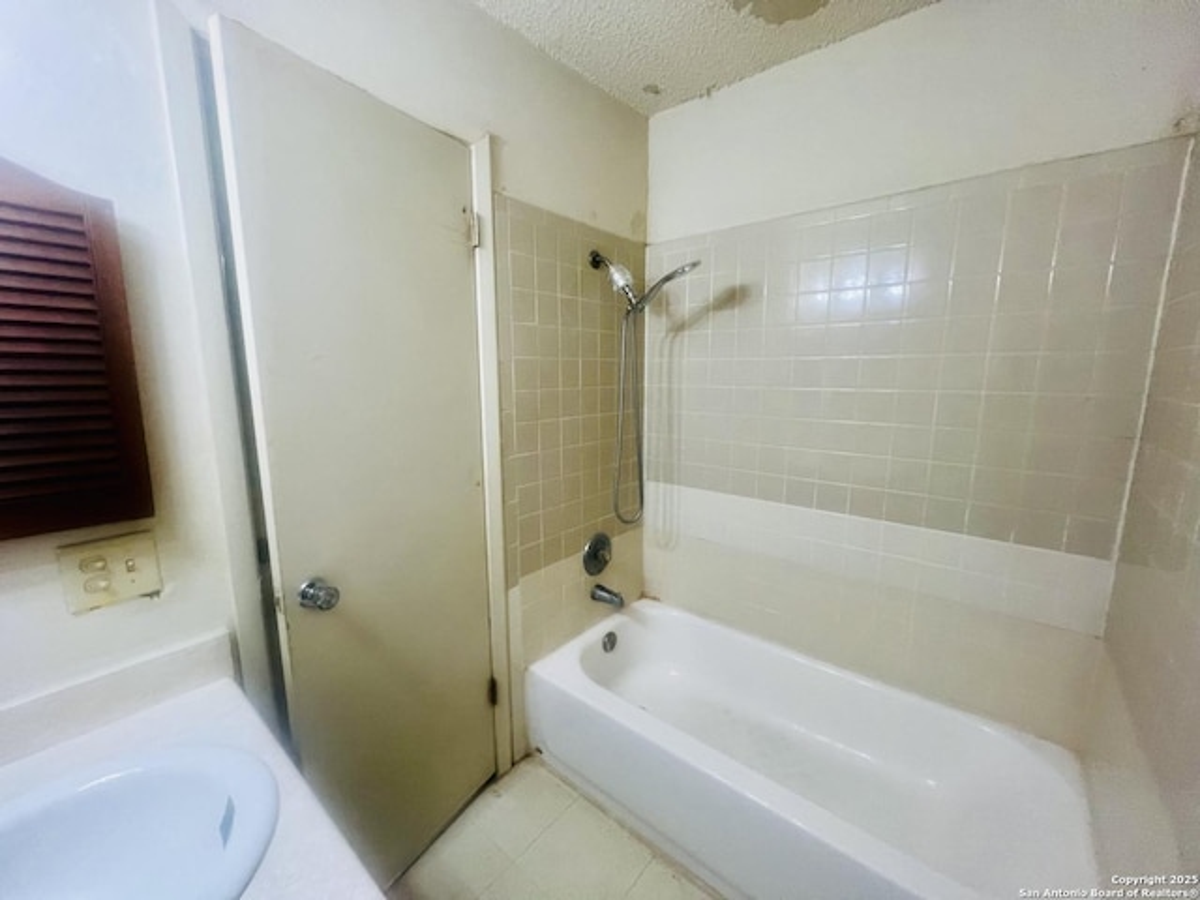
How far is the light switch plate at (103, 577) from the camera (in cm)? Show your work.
Edges: (61, 582), (159, 560)
Actual span ≈ 17.1 cm
Span in pixels = √((159 − 61)² + (582 − 560)²) = 100 px
Focal length ≈ 460 px
Distance from the camera = focal length × actual span / span in pixels = 460 × 17.1 / 100 = 78.7 cm
